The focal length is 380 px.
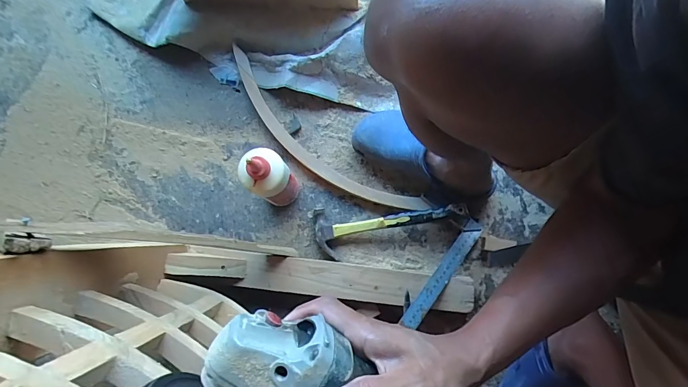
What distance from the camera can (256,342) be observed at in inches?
10.09

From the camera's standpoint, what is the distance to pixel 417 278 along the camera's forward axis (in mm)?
640

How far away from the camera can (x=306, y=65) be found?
688 mm

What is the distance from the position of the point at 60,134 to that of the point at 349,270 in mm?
601

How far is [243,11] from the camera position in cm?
78.4

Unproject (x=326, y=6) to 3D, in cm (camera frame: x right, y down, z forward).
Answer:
(-3.4, -36.8, 75.5)

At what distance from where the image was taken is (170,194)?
70.4cm

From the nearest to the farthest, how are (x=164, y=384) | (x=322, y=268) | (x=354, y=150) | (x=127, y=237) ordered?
(x=164, y=384), (x=127, y=237), (x=322, y=268), (x=354, y=150)

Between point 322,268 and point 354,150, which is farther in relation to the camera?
point 354,150

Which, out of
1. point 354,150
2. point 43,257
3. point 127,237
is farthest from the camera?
point 354,150

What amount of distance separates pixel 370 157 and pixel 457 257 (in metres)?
0.224

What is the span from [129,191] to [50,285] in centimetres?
38.6

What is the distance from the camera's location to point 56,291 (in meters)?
0.360

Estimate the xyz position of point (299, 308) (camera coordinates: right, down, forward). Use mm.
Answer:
(-36, 94, 313)

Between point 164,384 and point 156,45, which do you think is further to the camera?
point 156,45

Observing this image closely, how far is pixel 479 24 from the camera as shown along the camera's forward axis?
0.211 m

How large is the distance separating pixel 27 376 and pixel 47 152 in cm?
62.1

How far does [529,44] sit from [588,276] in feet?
0.686

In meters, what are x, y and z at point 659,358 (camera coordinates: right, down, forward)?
(0.322, 0.168, 0.391)

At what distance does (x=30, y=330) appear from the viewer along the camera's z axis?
1.025 ft

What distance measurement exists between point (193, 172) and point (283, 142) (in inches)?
7.01

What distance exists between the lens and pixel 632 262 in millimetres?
321

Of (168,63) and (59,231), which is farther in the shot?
(168,63)
